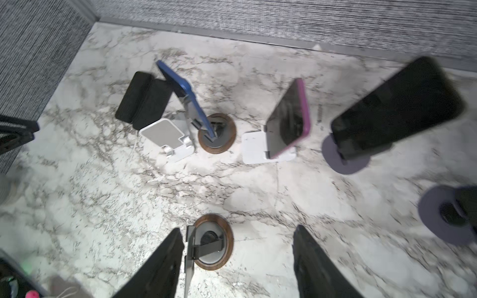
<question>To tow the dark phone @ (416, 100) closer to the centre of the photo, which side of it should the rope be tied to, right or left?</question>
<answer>left</answer>
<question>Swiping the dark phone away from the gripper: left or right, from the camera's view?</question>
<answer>right</answer>
